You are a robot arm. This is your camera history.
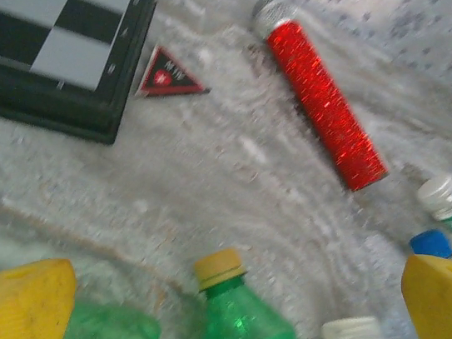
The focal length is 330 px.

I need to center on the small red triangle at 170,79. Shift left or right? left
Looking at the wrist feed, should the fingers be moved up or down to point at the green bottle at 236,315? down
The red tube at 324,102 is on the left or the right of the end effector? right
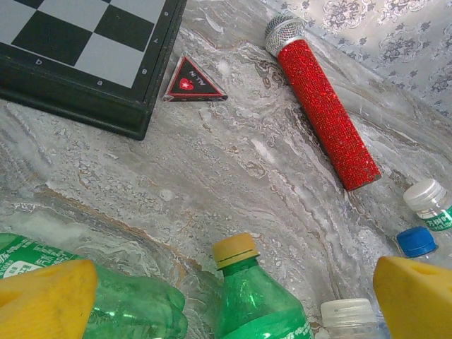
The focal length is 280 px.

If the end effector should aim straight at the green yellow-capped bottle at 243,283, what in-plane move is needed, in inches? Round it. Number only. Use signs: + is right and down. 0, 3
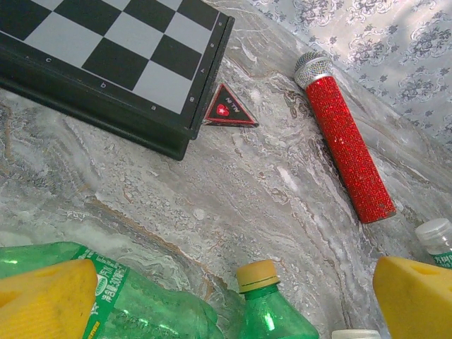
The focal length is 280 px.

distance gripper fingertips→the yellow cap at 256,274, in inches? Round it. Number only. 5
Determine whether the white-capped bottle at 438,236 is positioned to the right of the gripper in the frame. Yes.
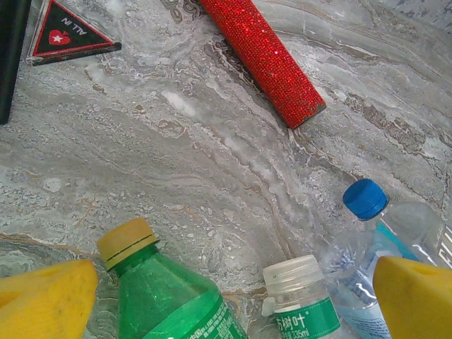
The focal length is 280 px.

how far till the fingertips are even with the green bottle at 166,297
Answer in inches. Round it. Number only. 1
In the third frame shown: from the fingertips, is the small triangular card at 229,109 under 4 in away No.
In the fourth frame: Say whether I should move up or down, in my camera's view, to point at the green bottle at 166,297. down
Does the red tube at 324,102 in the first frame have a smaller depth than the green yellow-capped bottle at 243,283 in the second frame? No.
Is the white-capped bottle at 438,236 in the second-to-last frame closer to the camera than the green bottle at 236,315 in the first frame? No.
